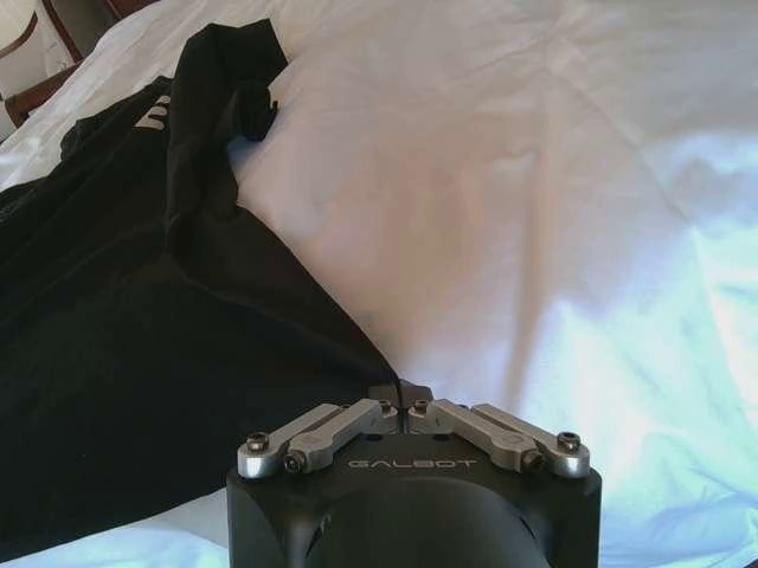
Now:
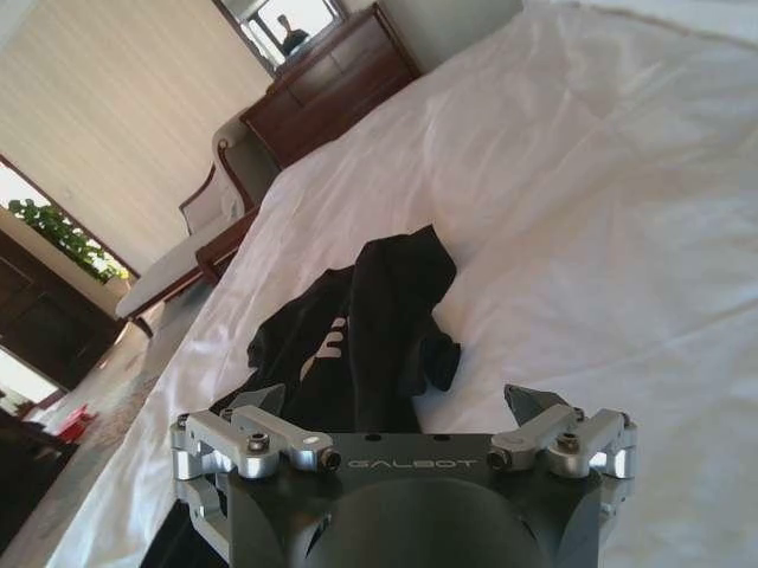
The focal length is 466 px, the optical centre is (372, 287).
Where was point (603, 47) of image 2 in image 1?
out of view
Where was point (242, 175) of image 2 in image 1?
[75, 31]
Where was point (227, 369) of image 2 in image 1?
[35, 164]
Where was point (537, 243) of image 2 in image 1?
[361, 36]
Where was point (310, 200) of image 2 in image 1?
[153, 33]
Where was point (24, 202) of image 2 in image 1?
out of view
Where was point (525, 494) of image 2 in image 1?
on the gripper
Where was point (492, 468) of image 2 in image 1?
on the gripper
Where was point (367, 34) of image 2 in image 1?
out of view
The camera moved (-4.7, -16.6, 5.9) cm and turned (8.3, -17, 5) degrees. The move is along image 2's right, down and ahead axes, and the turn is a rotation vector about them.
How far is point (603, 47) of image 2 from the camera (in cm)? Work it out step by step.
Same point in image 1: out of view, so can't triangulate
Depth by eye ≈ 73.6 cm
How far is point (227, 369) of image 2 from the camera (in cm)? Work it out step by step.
Same point in image 1: (35, 164)
Lens distortion: small
With the camera's turn undone = (35, 164) rotated by (-8.3, 17, -5) degrees = (212, 266)
Disparity in y = 266 − 369 = -103 px
Pixels from centre = 266 − 287 = -21 px
Depth = (focal length × move down − pixels from centre × move ahead) ÷ disparity = (466 × (-16.6) − (-21) × 5.9) ÷ (-103) = (-7735.6 − (-123.9)) ÷ (-103) = -7611.7 ÷ (-103) = 73.9 cm
